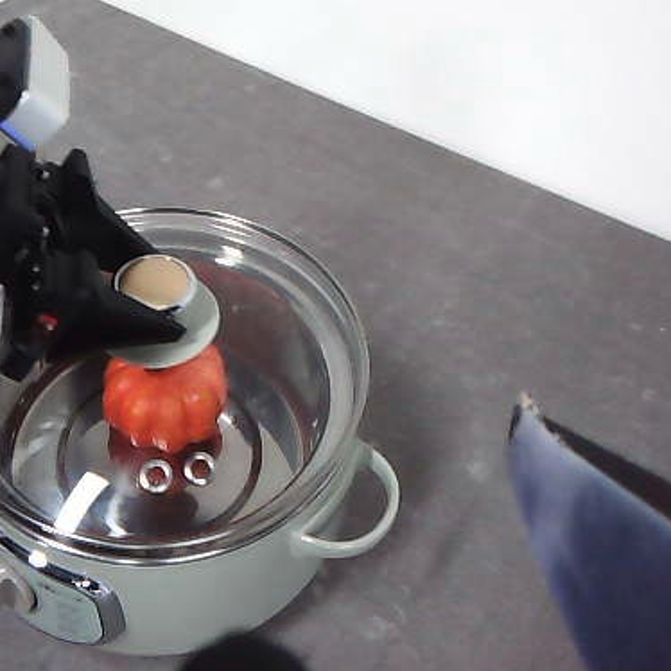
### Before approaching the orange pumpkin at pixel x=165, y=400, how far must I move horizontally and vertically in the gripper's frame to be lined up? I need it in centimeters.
left: 3.8; down: 18.1

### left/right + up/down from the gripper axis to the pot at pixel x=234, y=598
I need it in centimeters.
right: 0.3; down: 24.7

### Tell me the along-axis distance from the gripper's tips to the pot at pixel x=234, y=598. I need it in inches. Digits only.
8.8

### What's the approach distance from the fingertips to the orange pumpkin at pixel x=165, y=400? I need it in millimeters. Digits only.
315

